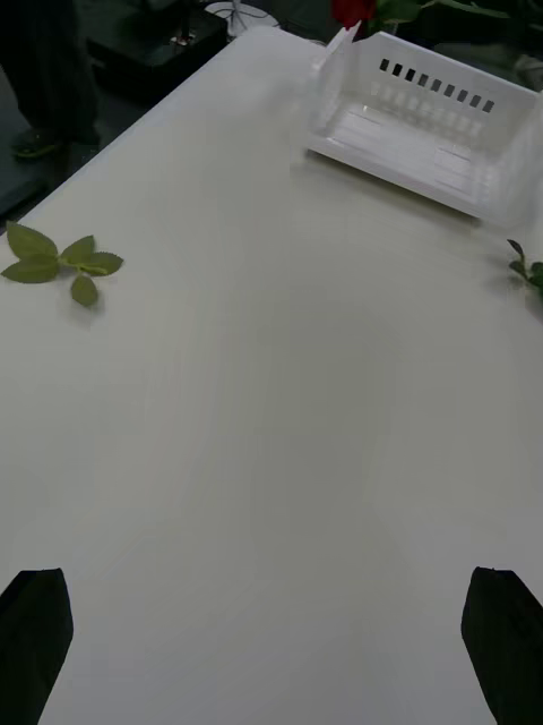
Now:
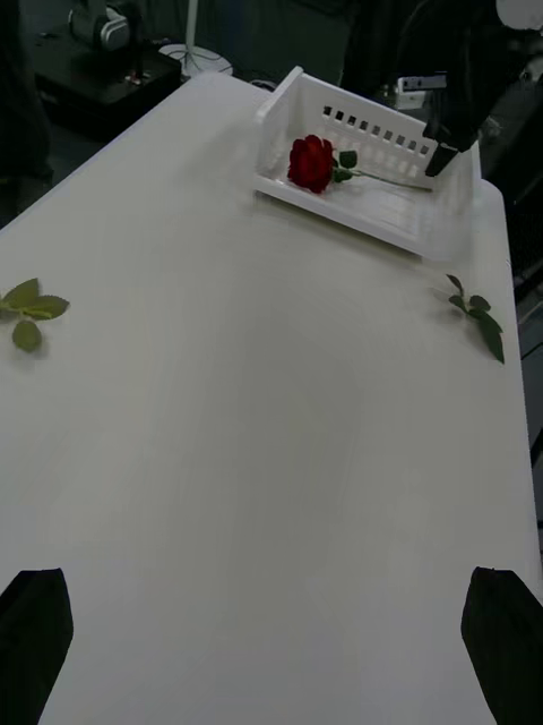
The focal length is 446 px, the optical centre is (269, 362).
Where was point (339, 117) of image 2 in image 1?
[397, 71]
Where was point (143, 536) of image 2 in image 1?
[194, 486]
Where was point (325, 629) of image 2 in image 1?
[370, 585]
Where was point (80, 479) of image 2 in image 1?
[135, 429]
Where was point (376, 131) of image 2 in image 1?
[435, 87]
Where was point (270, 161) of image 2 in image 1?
[323, 118]
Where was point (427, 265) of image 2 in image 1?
[484, 229]
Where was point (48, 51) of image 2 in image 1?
[95, 13]
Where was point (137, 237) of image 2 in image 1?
[188, 196]
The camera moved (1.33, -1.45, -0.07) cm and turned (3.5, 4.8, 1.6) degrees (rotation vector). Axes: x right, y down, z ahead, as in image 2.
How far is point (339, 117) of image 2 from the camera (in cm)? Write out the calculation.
In image 1: (397, 71)
Lens distortion: small
Without the rotation = (397, 71) rotated by (-3.5, -4.8, -1.6) degrees = (346, 111)
Shift in x = 346 - 339 = 7 px, too small to triangulate
Depth: about 86.4 cm
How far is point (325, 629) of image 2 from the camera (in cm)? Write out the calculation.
In image 1: (370, 585)
Lens distortion: small
Without the rotation = (370, 585) rotated by (-3.5, -4.8, -1.6) degrees = (341, 614)
Shift in x = 341 - 325 = 16 px
Pixels from centre = 341 - 269 = 72 px
Depth = (focal length * move right - pixels from centre * move ahead) / shift = (446 * 1.33 - 72 * (-0.07)) / 16 = (593.18 - (-5.04)) / 16 = 598.22 / 16 = 37.4 cm
